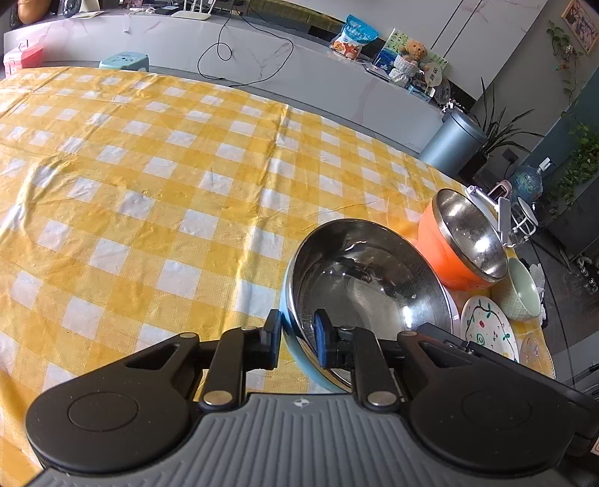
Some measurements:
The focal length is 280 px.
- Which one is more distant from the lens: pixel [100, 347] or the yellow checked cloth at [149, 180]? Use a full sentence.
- Depth comparison of pixel [100, 347] and the yellow checked cloth at [149, 180]: the farther is the yellow checked cloth at [149, 180].
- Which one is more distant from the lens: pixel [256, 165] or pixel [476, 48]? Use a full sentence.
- Depth comparison of pixel [256, 165] and pixel [476, 48]: the farther is pixel [476, 48].
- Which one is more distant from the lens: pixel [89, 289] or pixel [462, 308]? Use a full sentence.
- Depth comparison of pixel [89, 289] and pixel [462, 308]: the farther is pixel [462, 308].
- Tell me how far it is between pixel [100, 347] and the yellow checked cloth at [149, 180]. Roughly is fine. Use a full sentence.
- The segment joining pixel [100, 347] and the yellow checked cloth at [149, 180] has a length of 163 mm.
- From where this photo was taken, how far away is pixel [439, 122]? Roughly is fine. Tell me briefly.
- The z-distance from the camera to pixel [439, 122] is 1371 mm.
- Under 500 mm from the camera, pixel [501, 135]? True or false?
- False.
